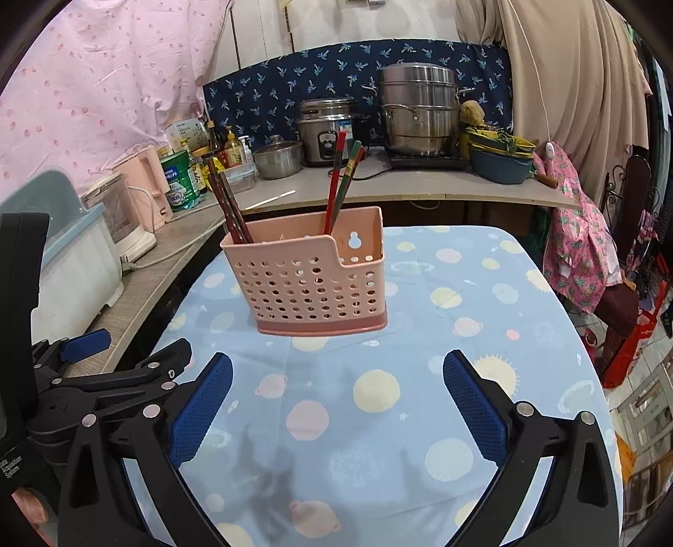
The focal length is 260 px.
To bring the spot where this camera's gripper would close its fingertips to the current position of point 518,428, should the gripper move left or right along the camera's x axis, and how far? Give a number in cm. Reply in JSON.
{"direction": "right", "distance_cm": 5.5}

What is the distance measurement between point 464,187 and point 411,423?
25.27 inches

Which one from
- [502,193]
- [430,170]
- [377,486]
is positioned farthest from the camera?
[430,170]

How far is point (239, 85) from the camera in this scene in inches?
35.44

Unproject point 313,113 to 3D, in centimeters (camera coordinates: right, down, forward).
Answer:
(-8.7, -59.3, 77.3)

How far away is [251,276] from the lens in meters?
0.301

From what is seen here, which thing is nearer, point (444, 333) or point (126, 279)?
point (444, 333)

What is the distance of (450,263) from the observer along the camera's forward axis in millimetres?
427

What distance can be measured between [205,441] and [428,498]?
0.816 feet

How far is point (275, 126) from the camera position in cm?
106.3

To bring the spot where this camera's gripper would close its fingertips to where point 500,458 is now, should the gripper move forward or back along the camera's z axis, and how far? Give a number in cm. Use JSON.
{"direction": "back", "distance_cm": 7.5}

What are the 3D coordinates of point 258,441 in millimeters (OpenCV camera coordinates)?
(-88, 174, 238)

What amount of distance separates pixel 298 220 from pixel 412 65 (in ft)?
2.235

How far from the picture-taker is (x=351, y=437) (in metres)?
0.233

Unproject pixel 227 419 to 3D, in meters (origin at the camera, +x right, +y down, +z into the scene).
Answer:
(-0.132, 0.163, 0.260)

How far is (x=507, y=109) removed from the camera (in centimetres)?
74.8

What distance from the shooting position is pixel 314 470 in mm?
208

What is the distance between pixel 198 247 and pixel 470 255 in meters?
0.556

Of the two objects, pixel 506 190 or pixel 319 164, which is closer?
pixel 506 190

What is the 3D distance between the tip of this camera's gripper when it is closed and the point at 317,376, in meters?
0.186

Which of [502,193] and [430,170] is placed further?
[430,170]

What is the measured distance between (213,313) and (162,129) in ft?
3.136

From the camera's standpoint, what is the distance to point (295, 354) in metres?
0.328

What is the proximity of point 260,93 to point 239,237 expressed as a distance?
105.5 centimetres

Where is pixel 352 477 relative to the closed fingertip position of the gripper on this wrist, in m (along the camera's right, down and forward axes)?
(0.013, 0.150, 0.070)

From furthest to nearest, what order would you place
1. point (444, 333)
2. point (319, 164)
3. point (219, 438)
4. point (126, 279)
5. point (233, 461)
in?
point (319, 164), point (126, 279), point (444, 333), point (219, 438), point (233, 461)

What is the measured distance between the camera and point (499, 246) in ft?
1.468
